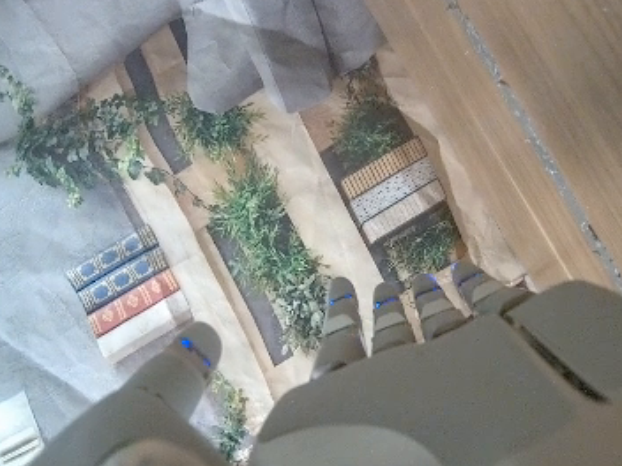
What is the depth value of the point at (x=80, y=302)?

61.8 centimeters

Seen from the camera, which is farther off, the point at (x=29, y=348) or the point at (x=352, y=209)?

the point at (x=29, y=348)

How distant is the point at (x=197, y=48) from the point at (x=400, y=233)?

36.6 centimeters

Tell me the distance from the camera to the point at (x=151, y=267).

58.9 centimeters

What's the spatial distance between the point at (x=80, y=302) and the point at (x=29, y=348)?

10.2 centimeters

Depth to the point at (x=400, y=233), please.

51.3 centimeters

